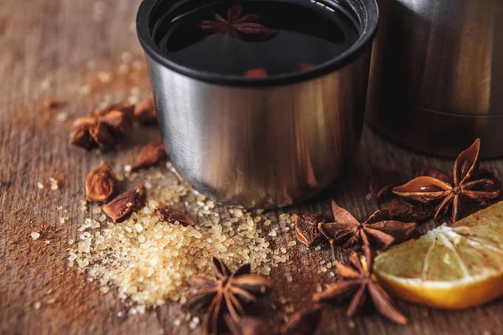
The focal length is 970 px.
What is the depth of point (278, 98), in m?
0.273
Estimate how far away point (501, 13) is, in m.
0.287
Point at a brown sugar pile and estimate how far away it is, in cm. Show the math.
Pixel: (171, 246)
Opposite edges: (69, 256), (290, 224)
Apparent size = √((290 - 69)² + (256 - 224)²) = 223 px
Physical size ≈ 6.8 cm
Distance from the camera = focal length · physical size / apparent size = 970 · 6.8 / 223 = 29.6 cm
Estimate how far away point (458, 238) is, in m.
0.281
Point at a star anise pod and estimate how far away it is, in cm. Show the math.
Pixel: (452, 188)
Opposite edges: (395, 193), (491, 180)
Apparent size = √((491 - 395)² + (193 - 180)²) = 97 px
Physical size ≈ 3.1 cm
Distance from the camera = focal length · physical size / apparent size = 970 · 3.1 / 97 = 31.0 cm
